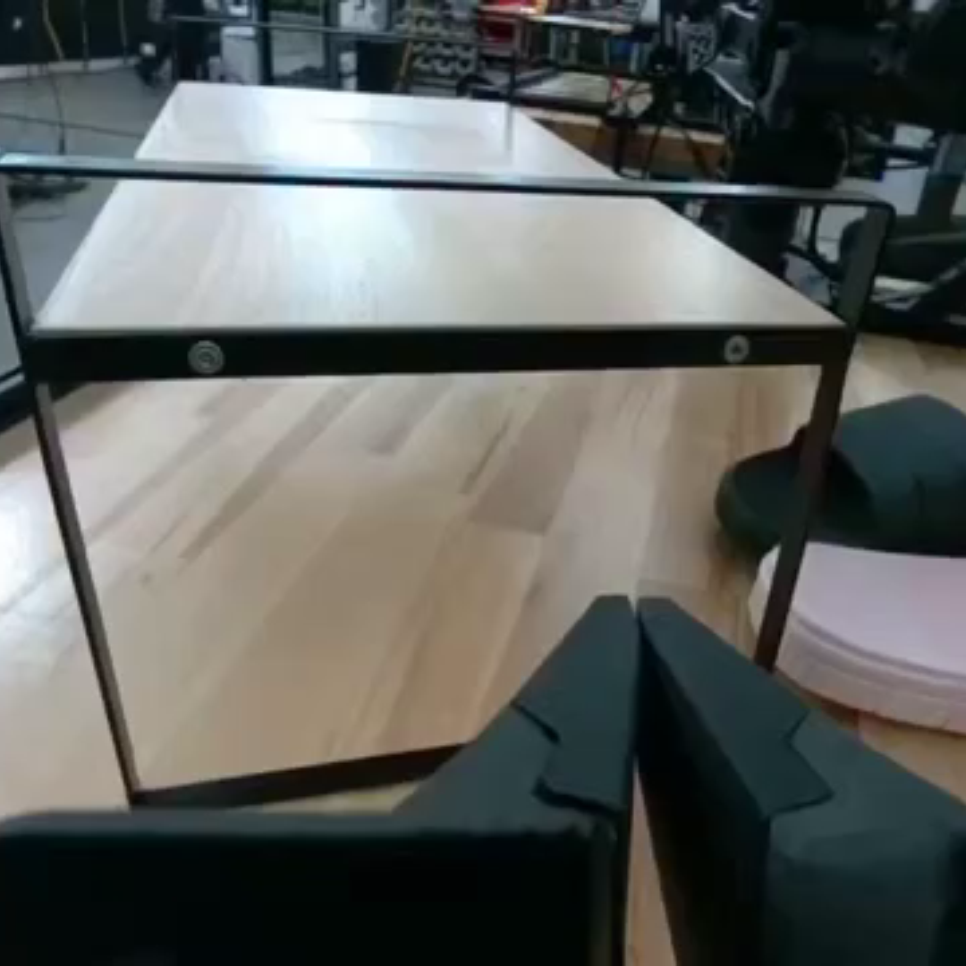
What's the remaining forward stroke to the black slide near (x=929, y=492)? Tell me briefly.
26.8 cm ahead.
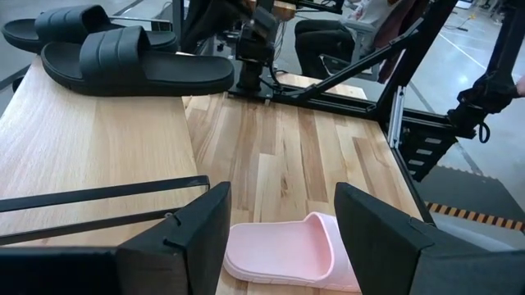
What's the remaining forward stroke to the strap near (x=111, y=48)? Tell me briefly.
24.0 cm ahead.
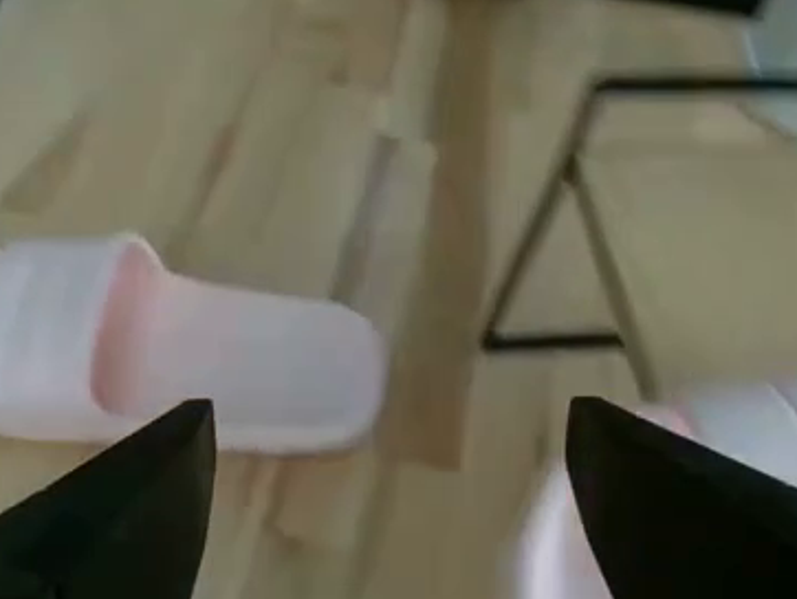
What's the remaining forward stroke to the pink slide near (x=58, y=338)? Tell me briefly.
19.8 cm ahead.
